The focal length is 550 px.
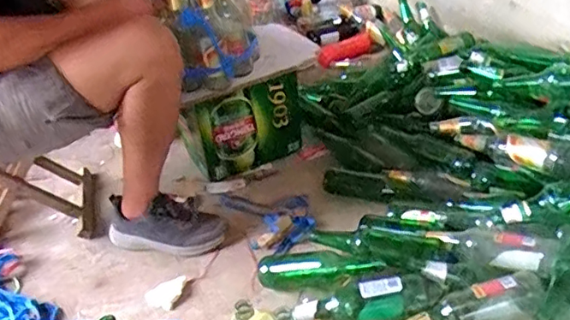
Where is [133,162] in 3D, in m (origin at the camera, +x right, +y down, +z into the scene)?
(-0.315, 0.004, 1.146)

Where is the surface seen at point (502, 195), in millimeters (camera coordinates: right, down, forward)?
(451, 74, 1145)

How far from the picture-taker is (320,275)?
3.535 feet

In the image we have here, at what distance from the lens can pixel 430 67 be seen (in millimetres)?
1371

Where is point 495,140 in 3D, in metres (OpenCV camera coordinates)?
(0.452, -0.041, 1.185)

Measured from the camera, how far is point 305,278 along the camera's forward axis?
1098 mm

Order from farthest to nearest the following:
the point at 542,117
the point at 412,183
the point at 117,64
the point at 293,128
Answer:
the point at 293,128 > the point at 412,183 > the point at 542,117 > the point at 117,64

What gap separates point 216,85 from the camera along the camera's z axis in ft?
4.178

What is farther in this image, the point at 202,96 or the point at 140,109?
the point at 202,96

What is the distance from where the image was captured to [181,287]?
3.770 feet

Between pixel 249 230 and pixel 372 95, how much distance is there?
52.9cm

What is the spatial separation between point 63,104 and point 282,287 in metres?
0.544

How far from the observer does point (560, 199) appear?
3.210 ft

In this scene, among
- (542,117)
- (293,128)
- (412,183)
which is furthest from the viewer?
(293,128)

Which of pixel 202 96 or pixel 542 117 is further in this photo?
pixel 202 96

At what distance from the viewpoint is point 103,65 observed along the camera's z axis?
3.256 ft

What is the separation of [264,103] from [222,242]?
1.202 ft

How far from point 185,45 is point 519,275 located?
2.666 ft

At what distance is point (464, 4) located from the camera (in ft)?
5.033

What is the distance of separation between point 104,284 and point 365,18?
1272mm

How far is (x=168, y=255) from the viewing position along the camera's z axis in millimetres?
1214

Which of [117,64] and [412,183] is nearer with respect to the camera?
[117,64]

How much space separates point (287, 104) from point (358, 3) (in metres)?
0.732
